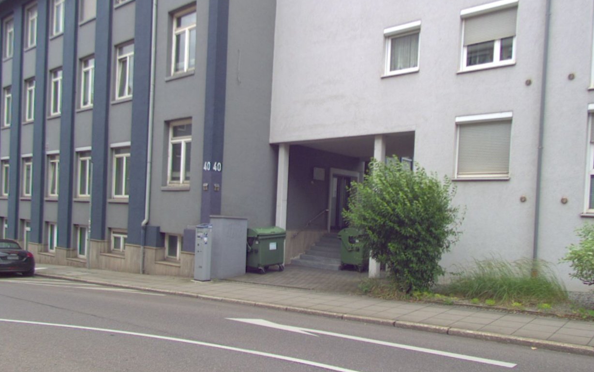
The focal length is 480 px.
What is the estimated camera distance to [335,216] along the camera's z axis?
2086cm

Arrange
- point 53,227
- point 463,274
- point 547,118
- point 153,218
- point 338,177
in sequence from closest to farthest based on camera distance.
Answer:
point 547,118 → point 463,274 → point 153,218 → point 338,177 → point 53,227

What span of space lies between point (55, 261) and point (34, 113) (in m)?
8.07

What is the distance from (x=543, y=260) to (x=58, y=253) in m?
19.3

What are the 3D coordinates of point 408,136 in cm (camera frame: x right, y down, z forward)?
(351, -150, 1544)

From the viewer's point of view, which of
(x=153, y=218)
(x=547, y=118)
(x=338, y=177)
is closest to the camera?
(x=547, y=118)

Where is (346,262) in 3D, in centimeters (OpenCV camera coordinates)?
(167, 254, 1634)

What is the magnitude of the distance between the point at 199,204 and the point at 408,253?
7.50 meters

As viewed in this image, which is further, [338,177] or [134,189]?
[338,177]

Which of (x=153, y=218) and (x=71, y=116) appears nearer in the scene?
(x=153, y=218)

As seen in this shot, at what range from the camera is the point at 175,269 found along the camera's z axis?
15761 millimetres

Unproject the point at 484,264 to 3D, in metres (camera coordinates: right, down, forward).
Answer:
(4.36, 1.79, 11.30)

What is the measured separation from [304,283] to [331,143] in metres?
5.75

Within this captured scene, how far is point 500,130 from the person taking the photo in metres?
12.3

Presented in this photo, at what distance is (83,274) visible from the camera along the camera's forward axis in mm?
17535

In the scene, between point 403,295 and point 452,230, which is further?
point 452,230

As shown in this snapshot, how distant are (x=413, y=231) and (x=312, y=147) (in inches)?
344

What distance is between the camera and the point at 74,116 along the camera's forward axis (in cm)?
2130

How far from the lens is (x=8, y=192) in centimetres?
2633

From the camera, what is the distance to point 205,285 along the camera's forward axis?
13.8 metres

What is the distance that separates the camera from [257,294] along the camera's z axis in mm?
11834

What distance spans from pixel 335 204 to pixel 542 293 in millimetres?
11638

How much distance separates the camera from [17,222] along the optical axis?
24.8m
